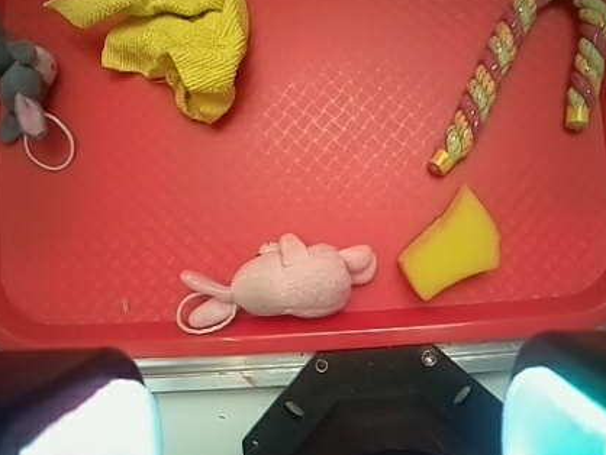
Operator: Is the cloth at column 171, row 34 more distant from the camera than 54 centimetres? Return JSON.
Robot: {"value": false}
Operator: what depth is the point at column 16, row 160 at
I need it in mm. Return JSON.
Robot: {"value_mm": 310}
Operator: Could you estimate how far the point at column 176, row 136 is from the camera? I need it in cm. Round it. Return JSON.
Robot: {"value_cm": 31}
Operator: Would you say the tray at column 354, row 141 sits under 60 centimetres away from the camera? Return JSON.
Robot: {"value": true}
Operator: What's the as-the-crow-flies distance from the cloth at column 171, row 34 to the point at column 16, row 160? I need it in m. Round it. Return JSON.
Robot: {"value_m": 0.13}
